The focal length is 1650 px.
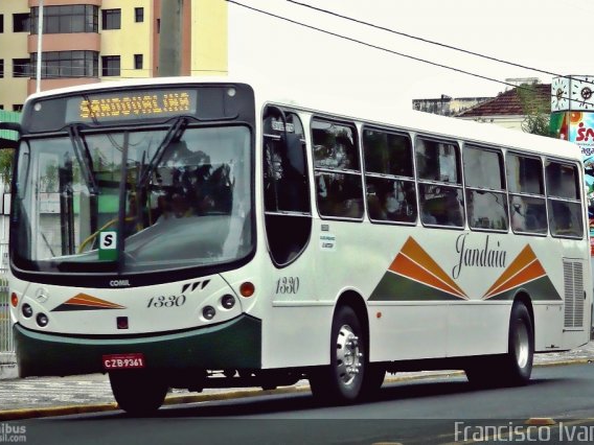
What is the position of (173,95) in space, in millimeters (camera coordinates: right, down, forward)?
(-1233, -1264, 16414)

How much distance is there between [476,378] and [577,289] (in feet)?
9.06

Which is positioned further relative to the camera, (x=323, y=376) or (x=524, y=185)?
(x=524, y=185)

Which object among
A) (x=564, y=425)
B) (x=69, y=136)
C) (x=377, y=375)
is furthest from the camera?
(x=377, y=375)

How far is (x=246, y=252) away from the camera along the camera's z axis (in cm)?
1575

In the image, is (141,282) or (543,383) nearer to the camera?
(141,282)

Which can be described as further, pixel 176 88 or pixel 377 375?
pixel 377 375

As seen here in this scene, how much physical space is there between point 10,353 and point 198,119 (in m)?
8.90

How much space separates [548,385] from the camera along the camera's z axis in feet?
70.8

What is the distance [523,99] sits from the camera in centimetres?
5955

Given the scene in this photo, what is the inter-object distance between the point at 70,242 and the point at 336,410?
3.18 metres

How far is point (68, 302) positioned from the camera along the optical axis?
16080 mm

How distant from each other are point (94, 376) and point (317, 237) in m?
8.35

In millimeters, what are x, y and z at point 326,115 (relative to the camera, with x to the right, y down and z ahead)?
(319, -1149, 17690)

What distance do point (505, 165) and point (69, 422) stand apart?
8.46 meters

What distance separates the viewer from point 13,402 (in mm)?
18059

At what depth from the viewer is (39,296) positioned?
1628 cm

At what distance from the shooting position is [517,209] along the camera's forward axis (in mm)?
22285

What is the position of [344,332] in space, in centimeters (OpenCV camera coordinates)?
(51, 117, 1758)

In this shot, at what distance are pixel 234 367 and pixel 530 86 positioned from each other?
48.7 metres

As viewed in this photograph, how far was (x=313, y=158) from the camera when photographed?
17.2 meters

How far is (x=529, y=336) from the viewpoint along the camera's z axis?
22.6 metres

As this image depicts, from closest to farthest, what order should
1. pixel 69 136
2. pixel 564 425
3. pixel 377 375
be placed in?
pixel 564 425, pixel 69 136, pixel 377 375
